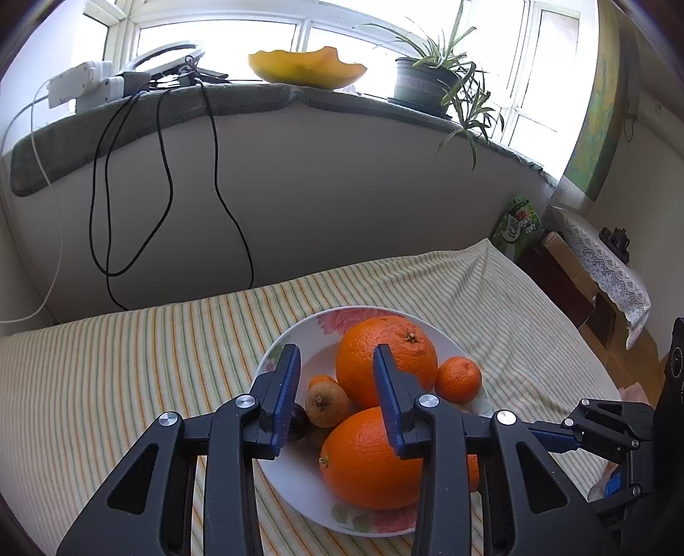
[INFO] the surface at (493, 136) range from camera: 1.53 m
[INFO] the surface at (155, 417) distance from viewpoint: 0.14 m
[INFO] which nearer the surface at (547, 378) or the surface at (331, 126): The surface at (547, 378)
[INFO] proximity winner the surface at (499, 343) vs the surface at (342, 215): The surface at (499, 343)
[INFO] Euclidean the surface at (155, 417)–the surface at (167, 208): 0.21 m
